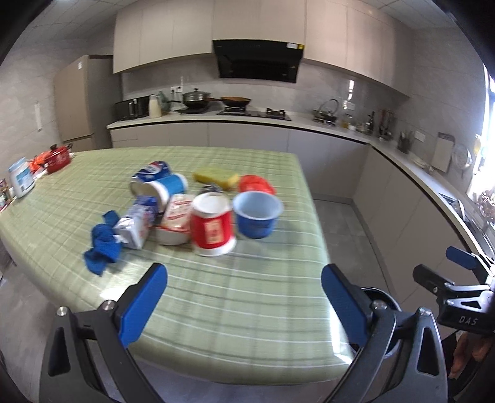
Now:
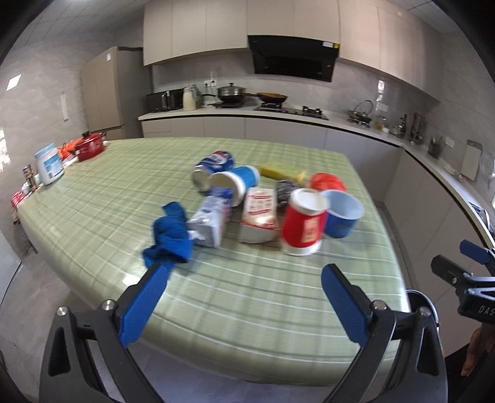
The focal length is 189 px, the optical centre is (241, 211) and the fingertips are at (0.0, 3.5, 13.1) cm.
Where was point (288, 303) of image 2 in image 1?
[191, 300]
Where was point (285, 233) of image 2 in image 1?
[193, 235]
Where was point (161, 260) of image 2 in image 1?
[98, 261]
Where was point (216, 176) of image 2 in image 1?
[144, 186]
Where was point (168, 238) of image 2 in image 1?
[100, 242]
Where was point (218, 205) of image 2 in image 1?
[139, 212]
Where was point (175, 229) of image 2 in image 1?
[105, 234]
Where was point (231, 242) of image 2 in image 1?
[153, 244]
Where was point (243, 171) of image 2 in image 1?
[170, 179]
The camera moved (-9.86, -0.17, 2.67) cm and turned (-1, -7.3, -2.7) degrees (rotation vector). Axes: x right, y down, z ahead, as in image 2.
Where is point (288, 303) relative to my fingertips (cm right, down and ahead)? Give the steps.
Same point in image 1: (191, 300)
Lens distortion: too large to triangulate
Estimated depth ≈ 20.4 cm
Right of the camera ≈ 5.7 cm
Down from the camera ≈ 11.0 cm
Offset = (right, down, depth) − fingertips = (5.7, 11.0, 20.4) − (0.0, 3.5, 13.1) = (5.7, 7.5, 7.3) cm
Would closing now pinch that exact spot? no
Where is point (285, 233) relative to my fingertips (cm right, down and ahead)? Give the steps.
Same point in image 1: (193, 235)
Lens distortion: small
Without the rotation = (193, 235) rotated by (1, 7.3, 2.7) degrees = (217, 229)
Parallax in x = 217 − 285 = -68 px
Pixels from centre = 217 − 241 = -24 px
Depth = (focal length × move right − pixels from centre × move ahead) ÷ parallax = (189 × (-9.86) − (-24) × 2.67) ÷ (-68) = (-1863.54 − (-64.08)) ÷ (-68) = -1799.46 ÷ (-68) = 26.5 cm
Right of the camera = (x − centre x) × depth ÷ focal length = (285 − 241) × 26.5 ÷ 189 = 6.2 cm
Down from the camera = (y − centre y) × depth ÷ focal length = (233 − 211) × 26.5 ÷ 189 = 3.1 cm
Offset = (right, down, depth) − fingertips = (6.2, 3.1, 26.5) − (0.0, 3.5, 13.1) = (6.2, -0.4, 13.4) cm
Would closing now pinch that exact spot? no
